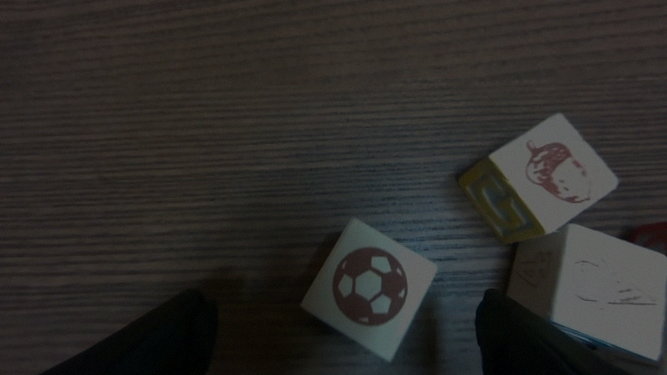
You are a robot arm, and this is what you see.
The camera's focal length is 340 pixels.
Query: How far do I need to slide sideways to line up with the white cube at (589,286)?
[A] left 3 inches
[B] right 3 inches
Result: B
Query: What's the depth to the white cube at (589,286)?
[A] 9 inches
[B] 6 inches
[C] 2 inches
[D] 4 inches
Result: D
